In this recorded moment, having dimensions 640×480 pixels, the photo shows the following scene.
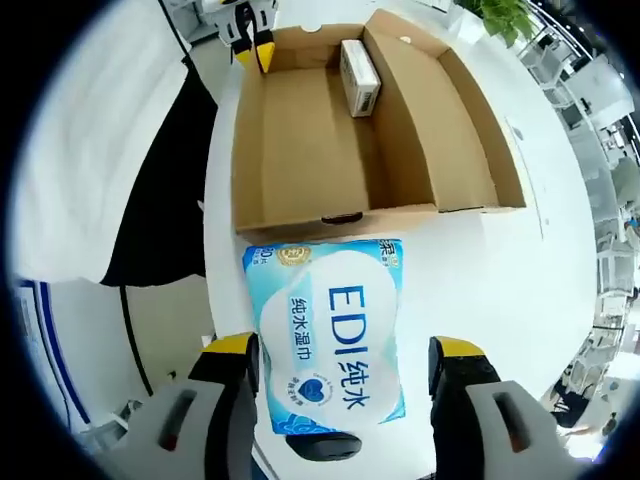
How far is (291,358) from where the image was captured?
96 millimetres

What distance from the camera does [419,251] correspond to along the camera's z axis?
23.5cm

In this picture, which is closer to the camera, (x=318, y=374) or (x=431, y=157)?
(x=318, y=374)

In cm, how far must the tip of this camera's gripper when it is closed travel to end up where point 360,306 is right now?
3.5

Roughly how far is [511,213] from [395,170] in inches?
9.26

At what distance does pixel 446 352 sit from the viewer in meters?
0.077

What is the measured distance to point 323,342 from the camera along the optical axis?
98mm

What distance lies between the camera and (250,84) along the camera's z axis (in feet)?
0.579

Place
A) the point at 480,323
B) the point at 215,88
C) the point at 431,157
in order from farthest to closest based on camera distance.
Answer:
the point at 215,88 → the point at 480,323 → the point at 431,157

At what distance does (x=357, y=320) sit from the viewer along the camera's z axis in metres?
0.101

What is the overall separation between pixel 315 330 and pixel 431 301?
183mm

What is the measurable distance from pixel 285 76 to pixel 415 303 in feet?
1.239

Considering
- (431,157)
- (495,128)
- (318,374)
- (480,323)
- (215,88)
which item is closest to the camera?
(318,374)

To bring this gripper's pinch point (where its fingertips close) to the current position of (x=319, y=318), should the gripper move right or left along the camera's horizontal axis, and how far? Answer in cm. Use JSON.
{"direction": "left", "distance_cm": 1.9}

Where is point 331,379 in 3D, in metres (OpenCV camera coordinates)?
(-0.002, 0.071, 0.096)

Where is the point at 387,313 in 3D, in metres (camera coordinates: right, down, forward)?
(0.027, 0.035, 0.103)

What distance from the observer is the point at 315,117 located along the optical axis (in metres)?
0.244

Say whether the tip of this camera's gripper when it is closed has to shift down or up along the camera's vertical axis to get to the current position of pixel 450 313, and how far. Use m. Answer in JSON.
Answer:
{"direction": "down", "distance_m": 0.031}

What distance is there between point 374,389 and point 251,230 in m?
0.127

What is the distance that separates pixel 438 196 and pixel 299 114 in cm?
20.9

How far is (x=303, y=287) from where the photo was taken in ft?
0.335

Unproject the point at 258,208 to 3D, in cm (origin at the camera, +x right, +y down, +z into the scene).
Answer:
(-7.8, -3.8, 20.4)

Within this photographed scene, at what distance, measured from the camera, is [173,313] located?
0.912 meters

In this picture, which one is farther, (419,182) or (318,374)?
(419,182)

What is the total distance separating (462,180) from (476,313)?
182 millimetres

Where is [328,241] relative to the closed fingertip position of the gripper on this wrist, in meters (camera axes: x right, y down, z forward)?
(-0.018, -0.059, 0.098)

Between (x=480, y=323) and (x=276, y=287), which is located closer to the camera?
(x=276, y=287)
